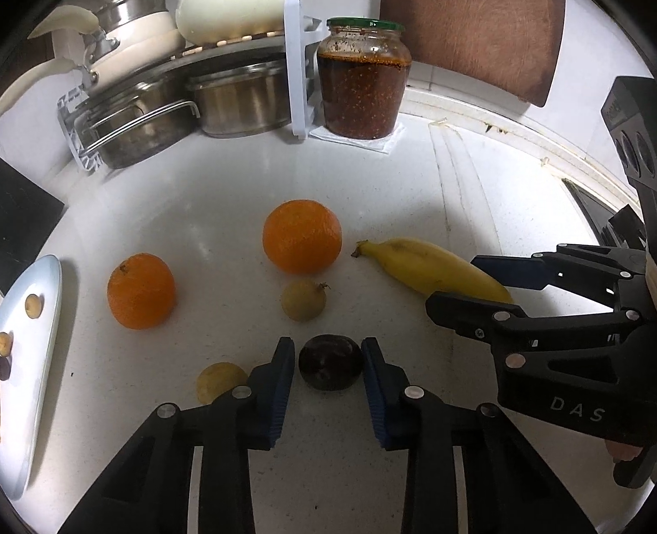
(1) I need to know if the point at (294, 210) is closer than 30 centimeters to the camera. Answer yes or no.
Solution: Yes.
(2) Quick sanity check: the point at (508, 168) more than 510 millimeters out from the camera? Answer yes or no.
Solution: No.
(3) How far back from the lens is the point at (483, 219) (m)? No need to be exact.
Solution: 0.19
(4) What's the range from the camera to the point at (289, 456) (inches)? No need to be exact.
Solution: 4
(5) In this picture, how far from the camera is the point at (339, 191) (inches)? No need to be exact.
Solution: 8
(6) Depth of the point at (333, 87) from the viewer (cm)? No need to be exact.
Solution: 22
